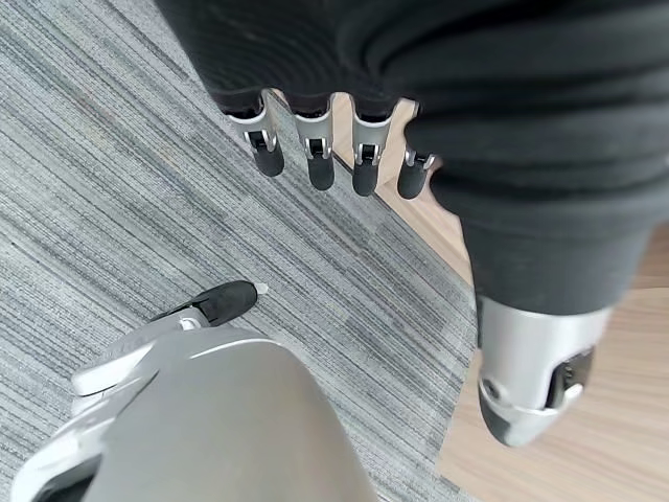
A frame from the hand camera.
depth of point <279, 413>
9.7 cm

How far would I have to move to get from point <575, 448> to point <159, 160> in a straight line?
76.4 cm

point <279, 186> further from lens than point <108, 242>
yes

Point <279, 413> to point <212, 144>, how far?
58.1 cm

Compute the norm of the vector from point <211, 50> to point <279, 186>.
56.7 cm

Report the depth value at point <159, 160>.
53.7 cm

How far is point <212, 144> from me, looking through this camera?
57.3 cm

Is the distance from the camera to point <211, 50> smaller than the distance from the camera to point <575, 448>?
yes

